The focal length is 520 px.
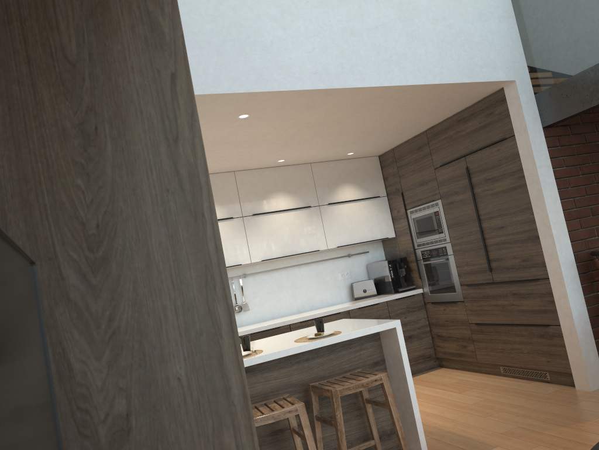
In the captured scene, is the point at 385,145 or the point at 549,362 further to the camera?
the point at 385,145

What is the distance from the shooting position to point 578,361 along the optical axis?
3870 millimetres

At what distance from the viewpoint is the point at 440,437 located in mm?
3492

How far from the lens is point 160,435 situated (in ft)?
1.70

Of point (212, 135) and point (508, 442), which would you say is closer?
point (508, 442)

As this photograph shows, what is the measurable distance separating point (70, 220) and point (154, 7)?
26cm

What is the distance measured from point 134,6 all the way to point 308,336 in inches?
112

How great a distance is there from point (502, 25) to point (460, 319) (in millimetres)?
2661

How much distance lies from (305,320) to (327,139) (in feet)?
5.68

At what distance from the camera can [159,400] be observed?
52 cm

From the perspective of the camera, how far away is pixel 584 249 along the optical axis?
4015 millimetres

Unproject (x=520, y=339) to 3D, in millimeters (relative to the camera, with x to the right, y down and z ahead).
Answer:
(1862, 962, 4363)

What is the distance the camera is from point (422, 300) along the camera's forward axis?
18.1 ft

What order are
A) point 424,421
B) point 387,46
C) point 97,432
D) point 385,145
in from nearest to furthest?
point 97,432 → point 387,46 → point 424,421 → point 385,145

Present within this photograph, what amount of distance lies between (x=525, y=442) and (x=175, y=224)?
326 cm

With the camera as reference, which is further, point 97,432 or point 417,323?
point 417,323

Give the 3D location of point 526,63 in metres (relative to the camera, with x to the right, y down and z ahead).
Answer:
(1.82, -1.29, 4.15)

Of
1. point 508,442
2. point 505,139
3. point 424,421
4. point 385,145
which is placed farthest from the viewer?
point 385,145

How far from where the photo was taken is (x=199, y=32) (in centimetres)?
311

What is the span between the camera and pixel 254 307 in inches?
214

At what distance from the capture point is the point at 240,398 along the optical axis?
554mm

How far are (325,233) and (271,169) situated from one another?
887mm

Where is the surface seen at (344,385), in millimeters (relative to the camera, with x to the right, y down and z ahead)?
(256, 905, 2924)
